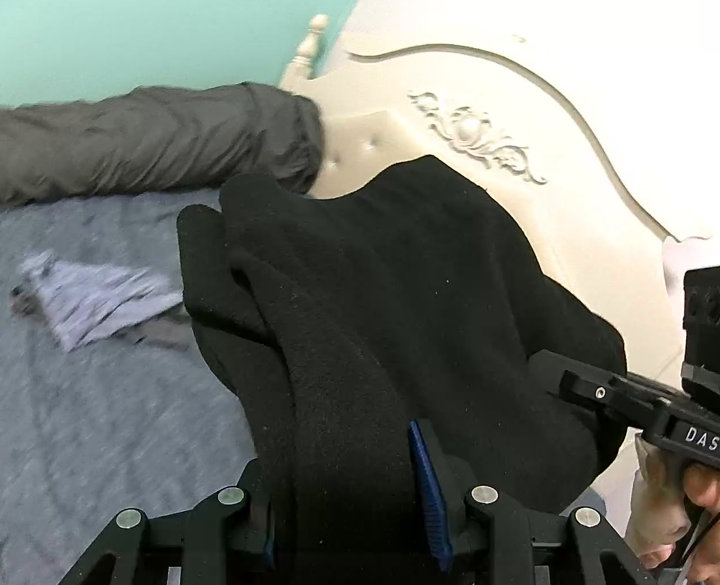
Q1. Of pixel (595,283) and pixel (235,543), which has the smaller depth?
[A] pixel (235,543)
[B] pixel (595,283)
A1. A

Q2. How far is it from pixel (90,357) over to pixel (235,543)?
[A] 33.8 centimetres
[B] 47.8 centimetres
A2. B

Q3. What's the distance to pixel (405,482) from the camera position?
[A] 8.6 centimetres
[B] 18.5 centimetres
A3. A

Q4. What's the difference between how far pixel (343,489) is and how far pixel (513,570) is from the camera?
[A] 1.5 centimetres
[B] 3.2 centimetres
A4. B

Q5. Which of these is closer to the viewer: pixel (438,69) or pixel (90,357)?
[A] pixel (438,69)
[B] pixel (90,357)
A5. B

